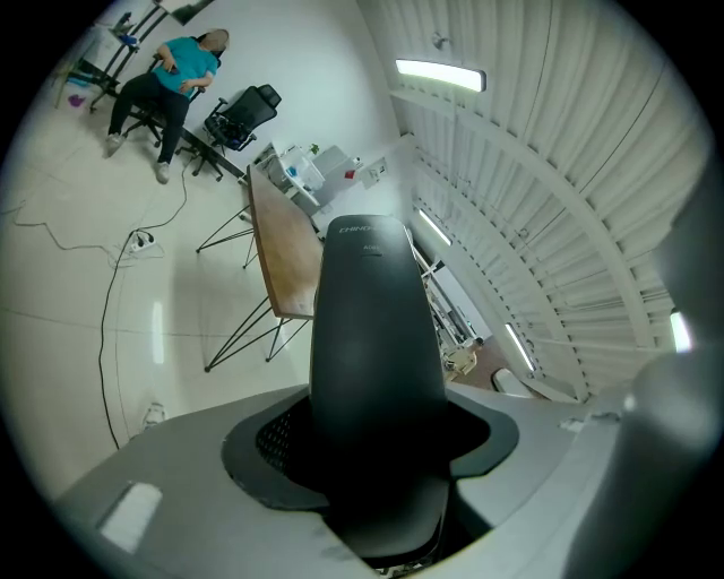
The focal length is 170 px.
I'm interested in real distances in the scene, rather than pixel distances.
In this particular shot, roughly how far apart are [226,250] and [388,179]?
3060mm

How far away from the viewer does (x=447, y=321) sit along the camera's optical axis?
3453 mm

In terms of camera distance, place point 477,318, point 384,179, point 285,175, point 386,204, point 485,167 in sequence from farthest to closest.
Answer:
point 477,318 > point 386,204 > point 384,179 > point 485,167 > point 285,175

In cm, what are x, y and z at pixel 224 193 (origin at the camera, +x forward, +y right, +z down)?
(142.7, -155.2, -107.7)

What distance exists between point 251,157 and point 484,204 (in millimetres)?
3284

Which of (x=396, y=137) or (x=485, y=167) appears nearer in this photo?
(x=485, y=167)

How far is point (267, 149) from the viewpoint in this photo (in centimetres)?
169.9

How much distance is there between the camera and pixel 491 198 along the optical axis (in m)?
1.809

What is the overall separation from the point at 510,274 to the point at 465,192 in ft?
5.037

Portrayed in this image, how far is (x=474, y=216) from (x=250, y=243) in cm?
301.3

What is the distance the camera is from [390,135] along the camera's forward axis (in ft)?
7.318

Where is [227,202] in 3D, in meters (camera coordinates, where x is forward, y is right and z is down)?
(1.420, -1.462, -0.942)

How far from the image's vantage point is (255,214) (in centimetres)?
53.0

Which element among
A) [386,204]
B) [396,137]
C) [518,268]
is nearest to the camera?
[518,268]

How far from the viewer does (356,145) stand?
2.195 meters

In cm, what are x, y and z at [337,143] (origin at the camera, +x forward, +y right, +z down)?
(204.9, -39.8, -219.5)

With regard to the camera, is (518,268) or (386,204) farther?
(386,204)

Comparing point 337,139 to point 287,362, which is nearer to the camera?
point 287,362

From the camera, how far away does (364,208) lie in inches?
134.02

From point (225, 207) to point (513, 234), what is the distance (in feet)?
11.339

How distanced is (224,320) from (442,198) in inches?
148.48

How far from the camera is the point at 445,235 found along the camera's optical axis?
313.4 centimetres

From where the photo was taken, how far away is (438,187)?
9.278 ft
